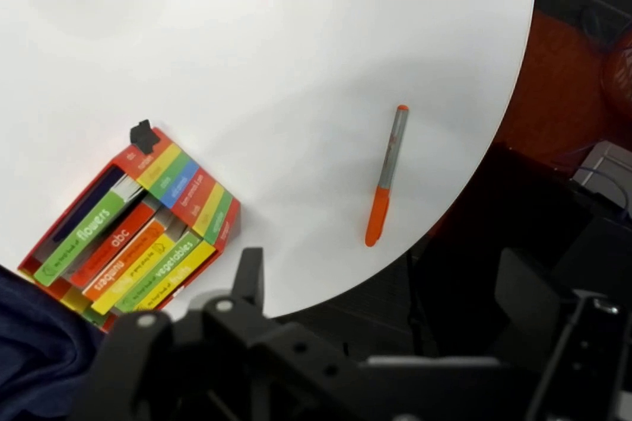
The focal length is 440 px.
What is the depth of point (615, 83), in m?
1.01
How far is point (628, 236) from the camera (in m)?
0.74
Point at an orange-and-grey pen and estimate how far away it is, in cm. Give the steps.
Pixel: (380, 206)
Edges: (370, 246), (403, 105)
Size in the image = sqrt((403 - 370)^2 + (246 - 105)^2) = 145 px
Real size ≈ 13.8 cm
Depth = focal length * real size / size in the image = 440 * 13.8 / 145 = 41.9 cm
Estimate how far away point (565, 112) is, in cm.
112.2
